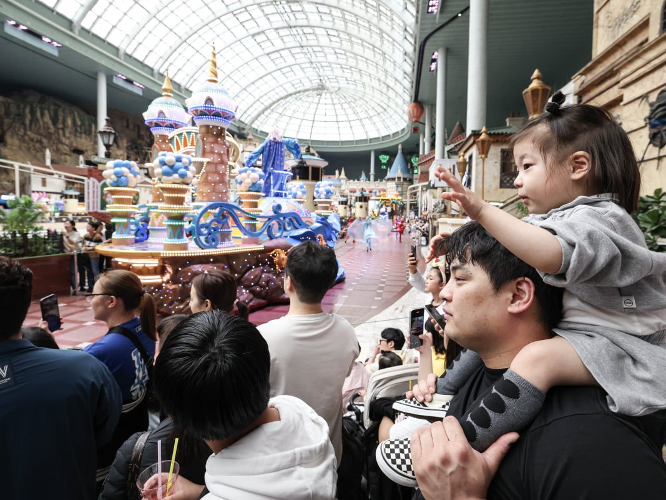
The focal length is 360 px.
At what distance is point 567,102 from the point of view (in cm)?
939

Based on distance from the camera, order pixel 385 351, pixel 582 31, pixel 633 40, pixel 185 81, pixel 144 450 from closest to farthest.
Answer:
pixel 144 450, pixel 385 351, pixel 633 40, pixel 582 31, pixel 185 81

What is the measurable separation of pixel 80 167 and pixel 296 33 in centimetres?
2160

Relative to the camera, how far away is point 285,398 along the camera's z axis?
114cm

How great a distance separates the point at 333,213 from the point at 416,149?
45.8 m

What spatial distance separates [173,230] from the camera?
6056 millimetres

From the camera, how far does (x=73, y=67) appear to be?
74.0 feet

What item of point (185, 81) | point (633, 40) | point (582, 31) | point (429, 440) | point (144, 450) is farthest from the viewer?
point (185, 81)

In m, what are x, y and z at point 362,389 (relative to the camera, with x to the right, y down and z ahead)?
(0.21, 1.00, 2.58)

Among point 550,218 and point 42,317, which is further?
point 42,317

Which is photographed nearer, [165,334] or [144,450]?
[144,450]

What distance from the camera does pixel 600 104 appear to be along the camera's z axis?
716 centimetres

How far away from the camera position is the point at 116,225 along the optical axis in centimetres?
719

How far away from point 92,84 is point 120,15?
5.72m

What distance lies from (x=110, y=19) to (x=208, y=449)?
94.3ft

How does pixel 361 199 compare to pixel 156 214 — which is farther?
pixel 361 199

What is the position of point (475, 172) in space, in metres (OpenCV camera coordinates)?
(4.77, -2.57, 12.03)

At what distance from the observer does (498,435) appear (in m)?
0.79

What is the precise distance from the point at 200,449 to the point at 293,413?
0.38 meters

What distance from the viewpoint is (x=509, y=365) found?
2.95ft

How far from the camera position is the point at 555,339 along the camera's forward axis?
821mm

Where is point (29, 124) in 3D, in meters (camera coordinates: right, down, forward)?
(-20.56, -8.46, 24.11)

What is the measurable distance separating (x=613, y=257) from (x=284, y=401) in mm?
943
